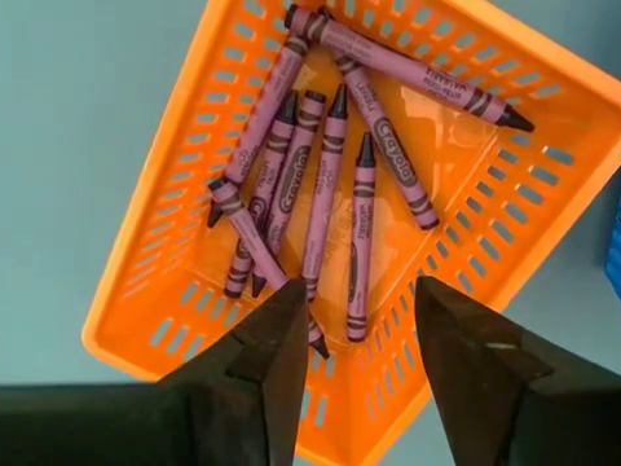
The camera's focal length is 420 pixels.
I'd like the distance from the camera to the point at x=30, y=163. 18.6 centimeters
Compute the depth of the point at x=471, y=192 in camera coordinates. 16.0 centimeters
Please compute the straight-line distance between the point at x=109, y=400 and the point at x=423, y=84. 13.5 centimeters
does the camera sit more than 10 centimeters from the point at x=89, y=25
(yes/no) yes
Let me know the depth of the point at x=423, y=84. 14.1 centimeters
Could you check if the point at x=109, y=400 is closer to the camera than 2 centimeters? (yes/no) no
